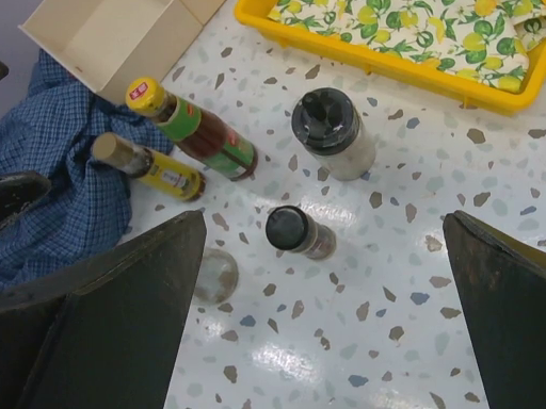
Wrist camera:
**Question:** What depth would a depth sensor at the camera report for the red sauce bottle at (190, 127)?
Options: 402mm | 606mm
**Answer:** 402mm

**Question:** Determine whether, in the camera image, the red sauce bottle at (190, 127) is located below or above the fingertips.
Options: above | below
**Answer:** above

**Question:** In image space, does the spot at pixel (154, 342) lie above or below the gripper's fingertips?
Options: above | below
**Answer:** below

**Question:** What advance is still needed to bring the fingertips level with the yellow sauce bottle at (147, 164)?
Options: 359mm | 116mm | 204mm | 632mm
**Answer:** 204mm

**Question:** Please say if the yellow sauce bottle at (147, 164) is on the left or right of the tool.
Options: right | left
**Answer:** left

